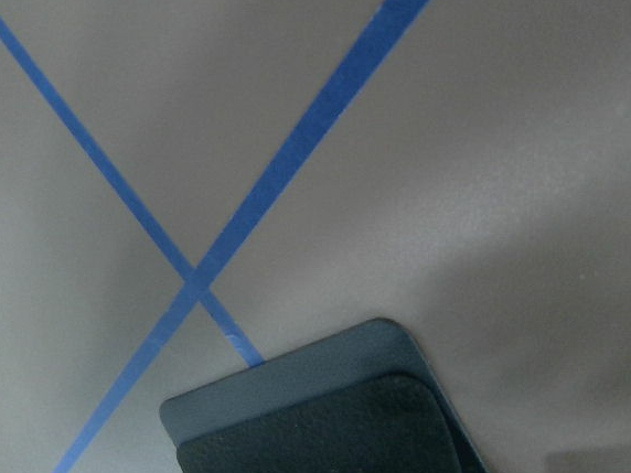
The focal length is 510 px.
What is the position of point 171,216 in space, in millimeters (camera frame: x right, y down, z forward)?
(-61, -8, 215)

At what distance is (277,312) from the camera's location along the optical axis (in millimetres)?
195

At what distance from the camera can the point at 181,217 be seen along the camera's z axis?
212 millimetres

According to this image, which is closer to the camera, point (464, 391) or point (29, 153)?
point (464, 391)

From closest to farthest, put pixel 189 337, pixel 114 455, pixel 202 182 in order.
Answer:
pixel 202 182, pixel 189 337, pixel 114 455

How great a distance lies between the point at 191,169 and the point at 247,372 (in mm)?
88

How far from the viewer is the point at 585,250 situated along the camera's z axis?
0.428ft

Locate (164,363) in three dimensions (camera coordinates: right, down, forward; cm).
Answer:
(-7.3, 6.2, 24.8)

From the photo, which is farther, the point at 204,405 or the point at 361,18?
the point at 204,405

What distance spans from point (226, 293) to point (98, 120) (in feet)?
0.317

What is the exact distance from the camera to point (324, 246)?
17.2 centimetres

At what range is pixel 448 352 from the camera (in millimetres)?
160

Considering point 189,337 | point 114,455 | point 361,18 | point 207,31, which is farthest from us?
point 114,455

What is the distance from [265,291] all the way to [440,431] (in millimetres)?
79

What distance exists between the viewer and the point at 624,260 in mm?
126

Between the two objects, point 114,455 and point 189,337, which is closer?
point 189,337

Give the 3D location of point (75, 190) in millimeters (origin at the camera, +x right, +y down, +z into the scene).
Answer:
(-118, -23, 249)

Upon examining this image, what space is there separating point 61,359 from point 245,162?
0.208 meters

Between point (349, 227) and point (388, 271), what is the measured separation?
1.9cm

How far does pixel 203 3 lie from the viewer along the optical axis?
17.0 cm

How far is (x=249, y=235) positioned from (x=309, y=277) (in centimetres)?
3.0

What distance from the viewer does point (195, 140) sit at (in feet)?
0.630

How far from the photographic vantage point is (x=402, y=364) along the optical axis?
170 mm
